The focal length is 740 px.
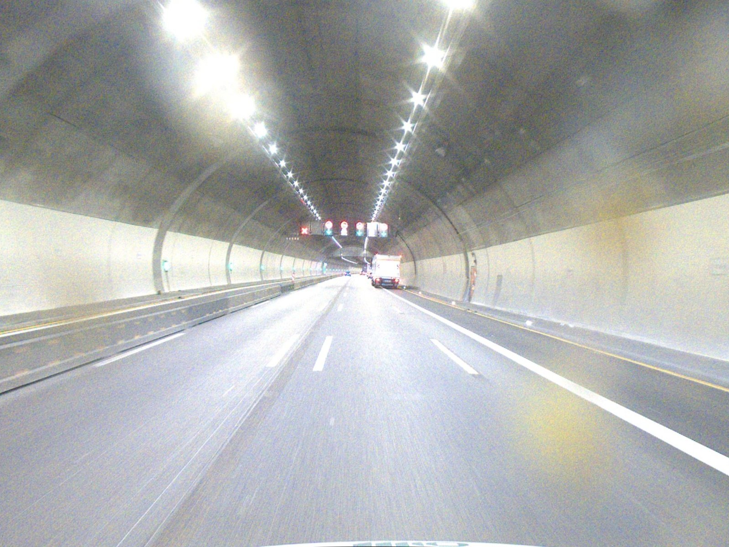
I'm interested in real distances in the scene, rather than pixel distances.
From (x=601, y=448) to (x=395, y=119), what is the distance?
84.1ft

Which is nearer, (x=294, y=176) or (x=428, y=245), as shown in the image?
(x=294, y=176)

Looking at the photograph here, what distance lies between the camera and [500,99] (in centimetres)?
2143

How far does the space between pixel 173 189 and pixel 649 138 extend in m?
23.3

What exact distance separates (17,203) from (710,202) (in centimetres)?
1756

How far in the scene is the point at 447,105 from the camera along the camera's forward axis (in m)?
25.4

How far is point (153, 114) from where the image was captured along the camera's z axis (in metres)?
24.2

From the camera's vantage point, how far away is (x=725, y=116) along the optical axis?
12612mm

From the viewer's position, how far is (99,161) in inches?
950

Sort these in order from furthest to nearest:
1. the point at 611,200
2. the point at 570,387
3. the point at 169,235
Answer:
the point at 169,235
the point at 611,200
the point at 570,387

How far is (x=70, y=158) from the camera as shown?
22130mm

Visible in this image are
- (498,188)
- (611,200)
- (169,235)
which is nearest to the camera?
(611,200)

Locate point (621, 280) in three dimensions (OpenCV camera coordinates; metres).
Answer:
(6.93, 0.18, 19.78)

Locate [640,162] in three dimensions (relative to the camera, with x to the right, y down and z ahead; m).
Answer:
(6.28, -2.40, 16.65)

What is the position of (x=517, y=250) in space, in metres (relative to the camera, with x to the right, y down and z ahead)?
(6.71, -0.99, 32.12)

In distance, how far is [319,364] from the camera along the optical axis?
40.0 ft

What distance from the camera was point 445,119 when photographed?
2727cm

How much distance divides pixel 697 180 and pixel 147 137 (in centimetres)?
1844

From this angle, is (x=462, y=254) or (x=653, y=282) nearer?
(x=653, y=282)

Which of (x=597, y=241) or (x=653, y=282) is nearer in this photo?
(x=653, y=282)

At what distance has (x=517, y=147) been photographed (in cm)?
2400

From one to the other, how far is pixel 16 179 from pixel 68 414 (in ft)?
46.2

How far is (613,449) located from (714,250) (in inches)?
377
